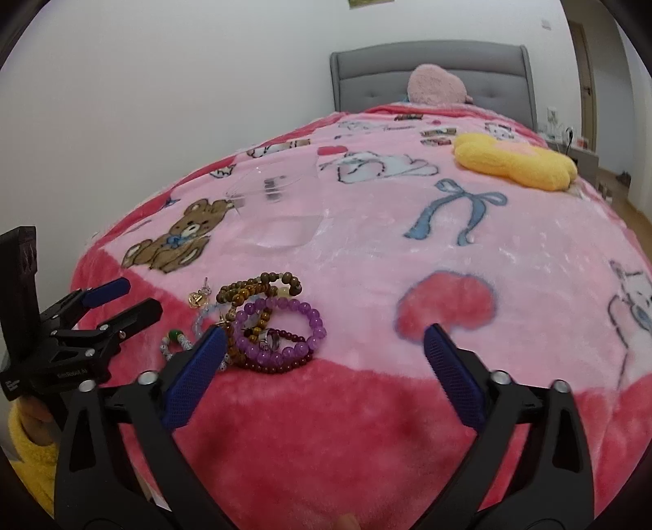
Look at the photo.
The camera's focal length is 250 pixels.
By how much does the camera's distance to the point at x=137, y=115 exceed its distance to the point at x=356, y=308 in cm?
The point at x=137, y=115 is farther from the camera than the point at x=356, y=308 by 47.1 cm.
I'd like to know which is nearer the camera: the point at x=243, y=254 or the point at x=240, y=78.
Weighing the point at x=243, y=254 against the point at x=240, y=78 for camera distance, the nearer is the point at x=243, y=254.
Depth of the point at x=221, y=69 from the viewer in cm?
From where the picture was taken, the point at x=221, y=69 is about 91.0 cm away.
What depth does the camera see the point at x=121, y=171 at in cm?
The point at x=121, y=171 sits 67.8 cm from the camera.
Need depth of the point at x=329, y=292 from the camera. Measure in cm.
Relative to the camera, the point at x=329, y=292 sits at a depth of 21.0 cm.
